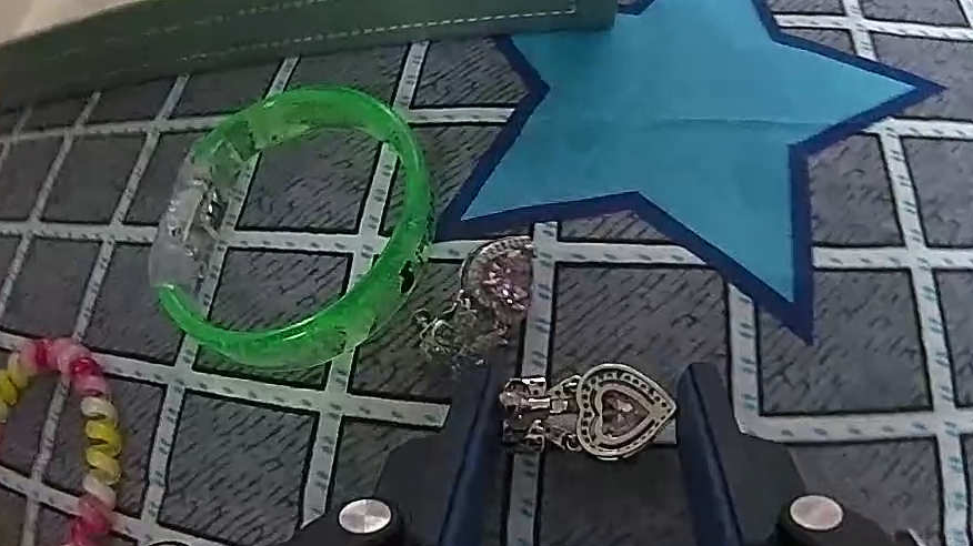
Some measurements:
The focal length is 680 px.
Sweeping a ruler's edge bottom-to-top across the picture, which object does it meet first, the blue star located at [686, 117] or the silver heart pendant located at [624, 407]? Answer: The silver heart pendant
When handing tools across in bottom-to-top image order, which of the blue star or the silver heart pendant passes over first? Answer: The silver heart pendant
